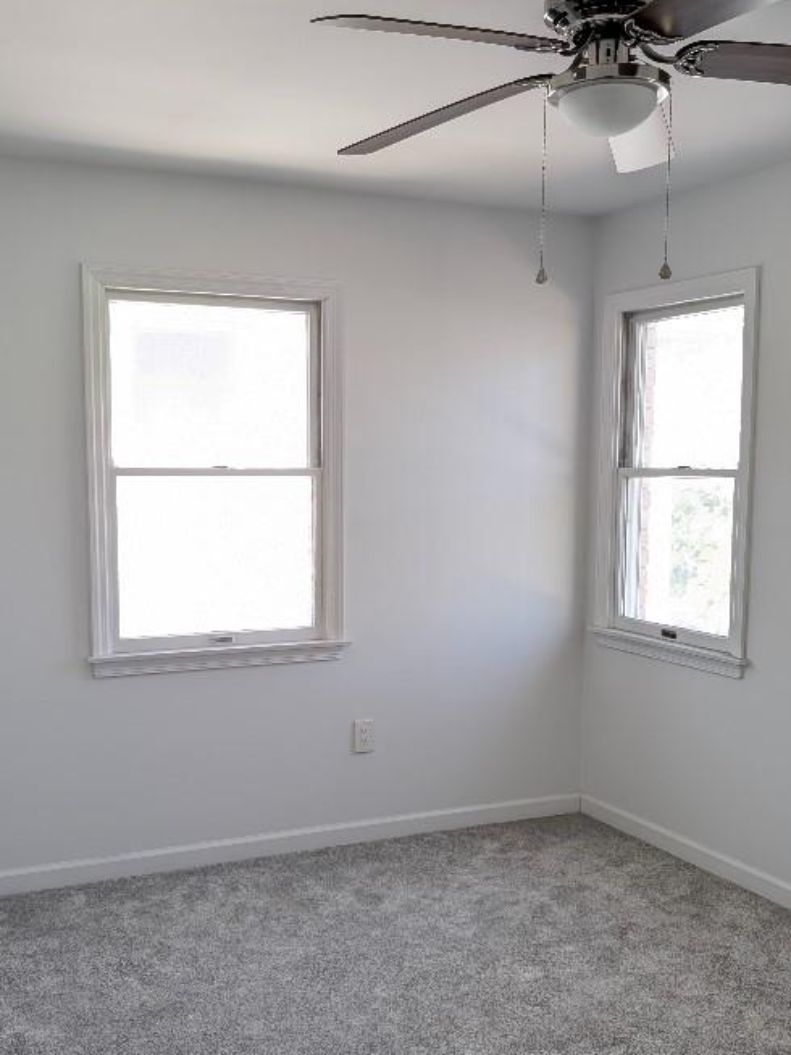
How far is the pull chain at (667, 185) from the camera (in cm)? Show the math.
Edge pixels: (671, 87), (666, 281)
True size ≈ 38.9 cm
Size in the image = √((671 − 666)² + (281 − 87)²) = 194 px
Focal length ≈ 1150 px
Distance from the camera = focal length × true size ÷ size in the image = 1150 × 38.9 ÷ 194 = 230.6 cm
